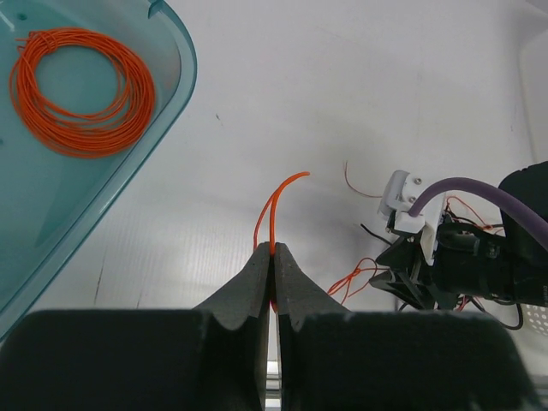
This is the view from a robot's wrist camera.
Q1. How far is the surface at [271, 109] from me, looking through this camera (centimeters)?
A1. 42.5 centimeters

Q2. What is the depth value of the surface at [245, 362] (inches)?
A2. 2.1 inches

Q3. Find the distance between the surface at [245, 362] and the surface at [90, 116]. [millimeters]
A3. 368 millimeters

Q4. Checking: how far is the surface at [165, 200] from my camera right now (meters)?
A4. 0.367 meters

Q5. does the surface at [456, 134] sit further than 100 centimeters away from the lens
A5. No

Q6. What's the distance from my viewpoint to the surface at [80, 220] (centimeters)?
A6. 28.7 centimeters

